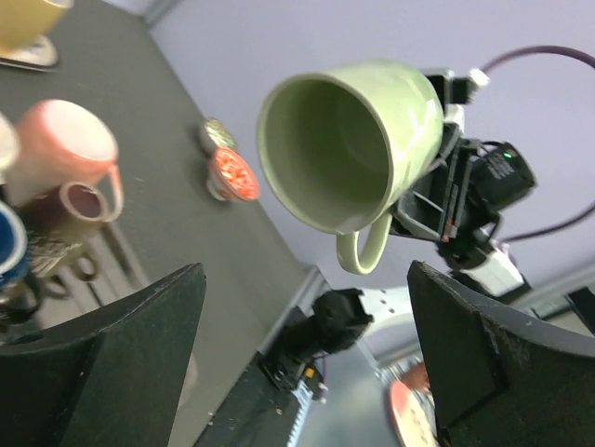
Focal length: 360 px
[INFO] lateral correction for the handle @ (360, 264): right
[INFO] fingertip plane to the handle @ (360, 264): 4.6 cm
